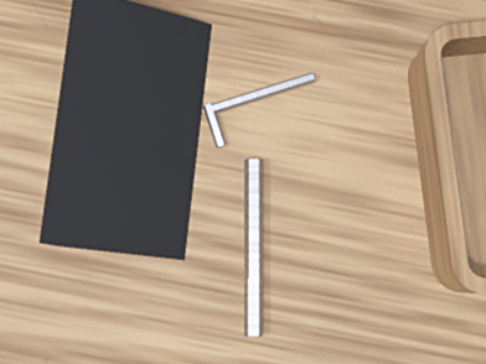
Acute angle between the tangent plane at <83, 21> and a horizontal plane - 33 degrees
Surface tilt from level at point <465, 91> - 0 degrees
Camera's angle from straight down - 6 degrees
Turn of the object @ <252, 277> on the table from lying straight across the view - 90 degrees
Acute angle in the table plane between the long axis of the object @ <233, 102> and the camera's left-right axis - 18 degrees
